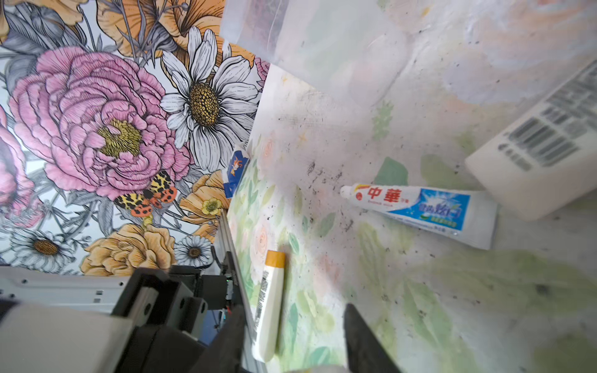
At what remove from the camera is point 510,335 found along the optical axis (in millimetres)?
96

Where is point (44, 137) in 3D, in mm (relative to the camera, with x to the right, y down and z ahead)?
(-584, -127, 491)

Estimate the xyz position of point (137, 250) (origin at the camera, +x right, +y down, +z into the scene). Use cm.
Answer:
(-49.1, 16.3, 65.9)

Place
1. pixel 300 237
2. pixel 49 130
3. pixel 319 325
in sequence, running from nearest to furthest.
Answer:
pixel 319 325 < pixel 300 237 < pixel 49 130

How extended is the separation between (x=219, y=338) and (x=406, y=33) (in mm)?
237

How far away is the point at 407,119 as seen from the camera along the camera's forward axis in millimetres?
162

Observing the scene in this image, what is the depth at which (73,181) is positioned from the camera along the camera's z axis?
0.541 m

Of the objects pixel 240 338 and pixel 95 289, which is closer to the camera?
pixel 240 338

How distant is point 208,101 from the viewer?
59.2 centimetres

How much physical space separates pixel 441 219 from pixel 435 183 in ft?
0.085

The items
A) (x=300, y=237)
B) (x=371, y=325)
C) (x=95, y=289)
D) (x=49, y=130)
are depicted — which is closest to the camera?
(x=371, y=325)

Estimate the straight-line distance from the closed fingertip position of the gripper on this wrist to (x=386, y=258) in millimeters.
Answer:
92

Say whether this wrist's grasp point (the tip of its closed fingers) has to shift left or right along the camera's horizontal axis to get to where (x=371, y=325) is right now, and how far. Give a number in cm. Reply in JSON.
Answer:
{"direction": "right", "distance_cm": 5.9}

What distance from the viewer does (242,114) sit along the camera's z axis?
0.638 meters

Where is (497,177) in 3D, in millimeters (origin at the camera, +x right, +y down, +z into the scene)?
(92, -8, 94)

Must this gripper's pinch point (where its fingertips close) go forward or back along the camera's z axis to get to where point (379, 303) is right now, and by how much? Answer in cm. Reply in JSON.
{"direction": "forward", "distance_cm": 5.9}

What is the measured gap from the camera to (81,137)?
0.515 meters

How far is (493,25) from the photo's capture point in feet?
0.407

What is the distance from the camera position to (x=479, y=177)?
0.098 meters

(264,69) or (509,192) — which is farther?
(264,69)

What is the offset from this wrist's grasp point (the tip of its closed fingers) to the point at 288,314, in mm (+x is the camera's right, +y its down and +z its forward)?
(-6, 85, 160)

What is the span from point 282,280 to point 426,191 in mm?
205

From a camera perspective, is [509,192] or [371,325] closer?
[509,192]

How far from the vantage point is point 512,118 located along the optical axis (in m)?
0.109

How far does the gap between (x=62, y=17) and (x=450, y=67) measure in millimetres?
697

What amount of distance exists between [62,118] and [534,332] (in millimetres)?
789

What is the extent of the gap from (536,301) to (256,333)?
0.269 m
